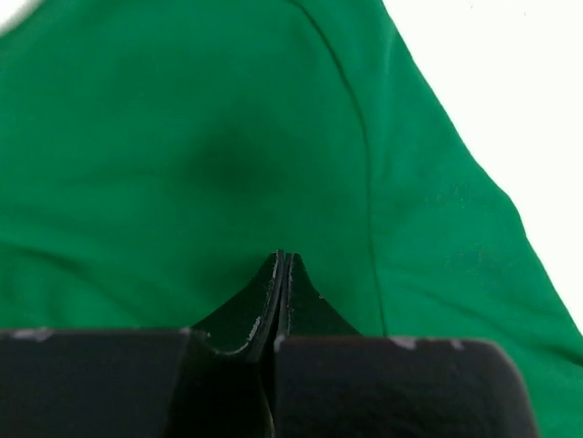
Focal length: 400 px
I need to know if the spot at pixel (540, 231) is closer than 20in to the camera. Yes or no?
yes
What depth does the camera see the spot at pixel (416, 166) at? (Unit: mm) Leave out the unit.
181
